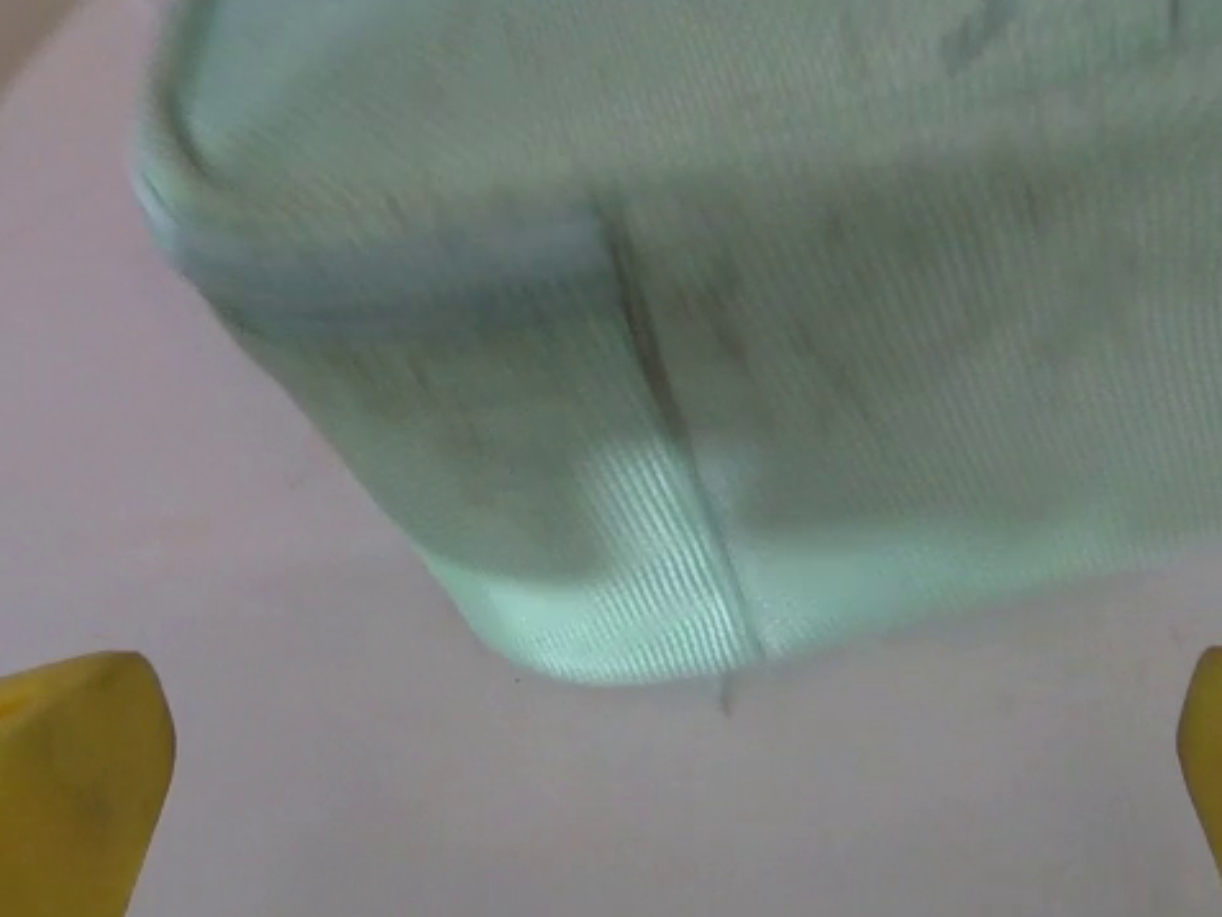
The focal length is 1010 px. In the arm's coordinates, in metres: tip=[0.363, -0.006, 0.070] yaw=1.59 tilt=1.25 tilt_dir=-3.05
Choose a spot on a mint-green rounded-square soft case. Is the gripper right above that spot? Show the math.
Mint-green rounded-square soft case: pixel (862, 178)
Where the gripper would land: (755, 879)
Error right in the image ≈ 0.025 m
Error up in the image ≈ 0.032 m
Image right, in the arm's axes = (cos(yaw), sin(yaw)) = (cos(1.59), sin(1.59)) = (-0.019, 1.000)
Image up, in the arm's axes = (-sin(yaw), cos(yaw)) = (-1.000, -0.019)
Move = error right × image right + error up × image up = 0.025 × (-0.019, 1.000) + 0.032 × (-1.000, -0.019) = (-0.032, 0.024) m
Target = tip + move = (0.363, -0.006) + (-0.032, 0.024) = (0.331, 0.018) m
Length of the move = √((-0.032)² + 0.024²) = 0.040 m
Lined up (within 0.02 m)? 0.040 ≥ 0.02, so no
